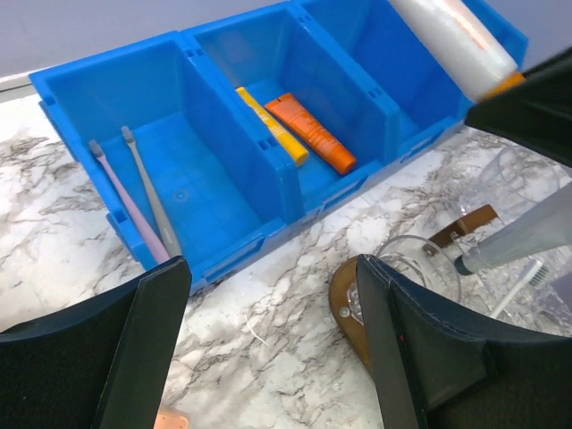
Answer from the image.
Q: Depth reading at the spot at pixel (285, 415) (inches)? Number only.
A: 13.4
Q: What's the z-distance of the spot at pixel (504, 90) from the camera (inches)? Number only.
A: 8.3
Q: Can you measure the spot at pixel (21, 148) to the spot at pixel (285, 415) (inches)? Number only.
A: 16.4
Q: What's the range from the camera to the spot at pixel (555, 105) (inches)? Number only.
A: 7.8
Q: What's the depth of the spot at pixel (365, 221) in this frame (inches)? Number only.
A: 17.9
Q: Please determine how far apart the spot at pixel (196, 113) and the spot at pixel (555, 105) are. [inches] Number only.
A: 13.8
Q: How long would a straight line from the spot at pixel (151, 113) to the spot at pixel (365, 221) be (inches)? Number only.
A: 11.8
